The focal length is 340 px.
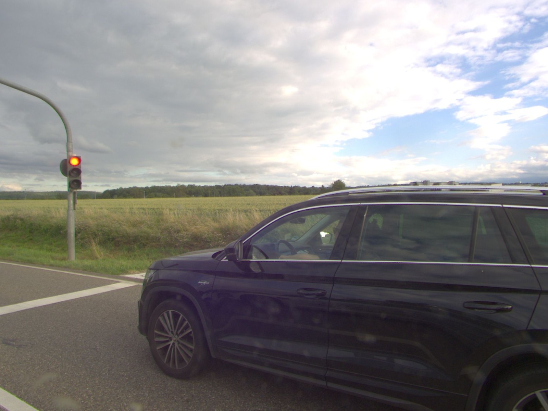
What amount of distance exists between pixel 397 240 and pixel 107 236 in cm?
1514

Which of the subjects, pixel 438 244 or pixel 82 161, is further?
pixel 82 161

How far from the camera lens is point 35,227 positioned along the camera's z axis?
19.0 metres

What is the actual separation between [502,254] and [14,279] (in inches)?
367

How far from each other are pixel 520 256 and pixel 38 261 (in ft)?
40.2

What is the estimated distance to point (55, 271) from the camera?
8.52 m

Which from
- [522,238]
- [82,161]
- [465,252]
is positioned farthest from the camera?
[82,161]

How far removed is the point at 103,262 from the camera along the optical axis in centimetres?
980

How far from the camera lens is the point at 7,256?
1170cm

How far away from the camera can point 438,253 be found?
7.67ft

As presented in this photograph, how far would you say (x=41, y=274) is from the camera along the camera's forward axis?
8294 mm

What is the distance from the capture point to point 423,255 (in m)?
2.46

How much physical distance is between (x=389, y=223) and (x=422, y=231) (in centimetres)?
21

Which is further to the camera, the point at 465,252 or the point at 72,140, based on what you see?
the point at 72,140

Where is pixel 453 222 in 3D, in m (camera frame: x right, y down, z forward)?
(1.18, 0.11, 2.28)

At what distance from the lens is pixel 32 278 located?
7.58m

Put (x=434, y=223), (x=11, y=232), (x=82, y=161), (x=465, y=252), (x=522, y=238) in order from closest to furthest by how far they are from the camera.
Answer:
(x=522, y=238)
(x=465, y=252)
(x=434, y=223)
(x=82, y=161)
(x=11, y=232)

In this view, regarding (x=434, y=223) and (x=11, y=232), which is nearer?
(x=434, y=223)

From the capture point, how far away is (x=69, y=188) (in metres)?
11.1

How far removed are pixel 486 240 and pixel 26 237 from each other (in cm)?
2268

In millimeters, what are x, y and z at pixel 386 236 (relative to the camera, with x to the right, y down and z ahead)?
(777, 207, 2373)

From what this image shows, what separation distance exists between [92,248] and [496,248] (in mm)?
15653

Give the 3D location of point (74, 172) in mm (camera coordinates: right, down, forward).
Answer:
(-6745, -1088, 11083)
